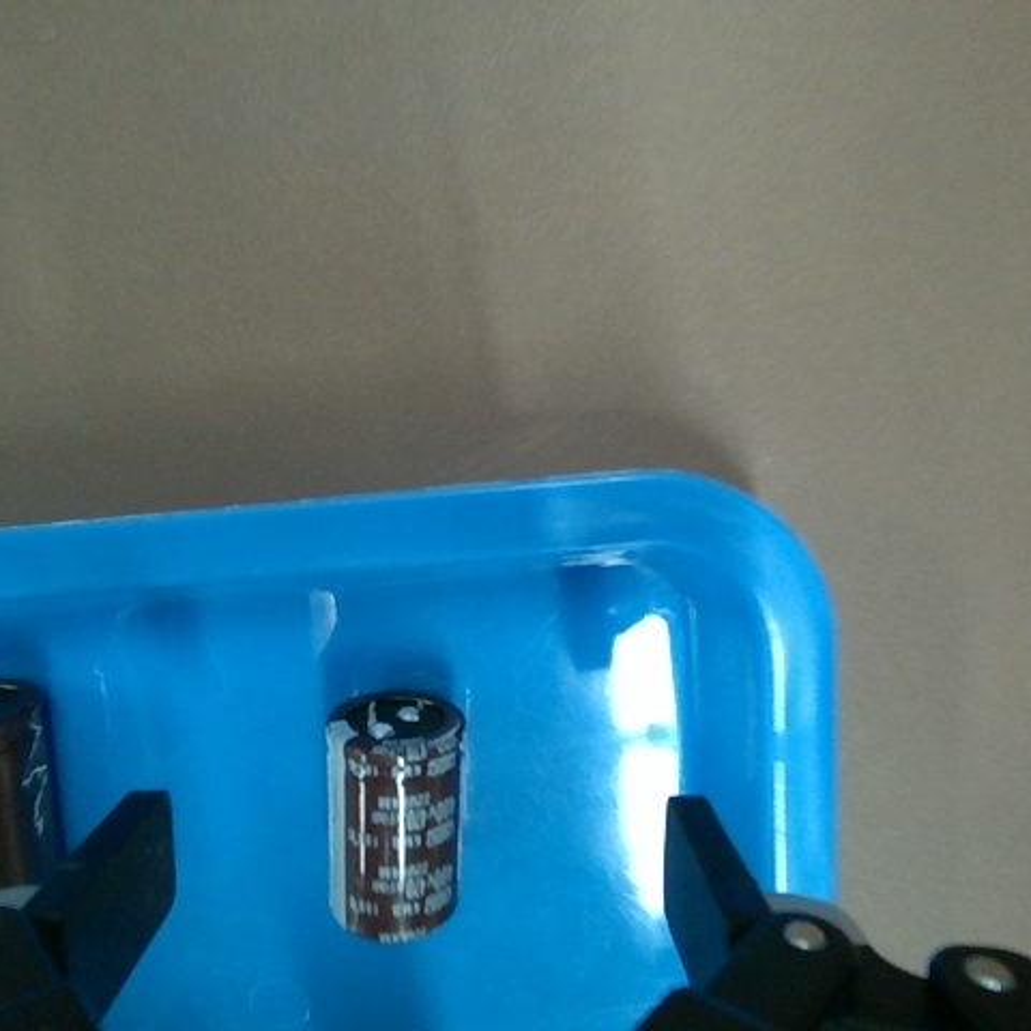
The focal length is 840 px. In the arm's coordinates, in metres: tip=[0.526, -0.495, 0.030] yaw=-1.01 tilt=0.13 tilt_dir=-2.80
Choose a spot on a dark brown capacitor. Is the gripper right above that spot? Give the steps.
Dark brown capacitor: pixel (394, 742)
Going straight down, the gripper lands at: (422, 817)
Offset right in the picture ≈ -0.005 m
Offset up in the picture ≈ 0.016 m
Picture right, in the arm's axes = (cos(yaw), sin(yaw)) = (cos(-1.01), sin(-1.01)) = (0.532, -0.847)
Picture up, in the arm's axes = (-sin(yaw), cos(yaw)) = (0.847, 0.532)
Move = offset right × picture right + offset up × picture up = -0.005 × (0.532, -0.847) + 0.016 × (0.847, 0.532) = (0.011, 0.013) m
New position = tip + move = (0.526, -0.495) + (0.011, 0.013) = (0.537, -0.482) m
Length of the move = √(0.011² + 0.013²) = 0.017 m
Lined up (within 0.02 m)? 0.017 < 0.02, so yes
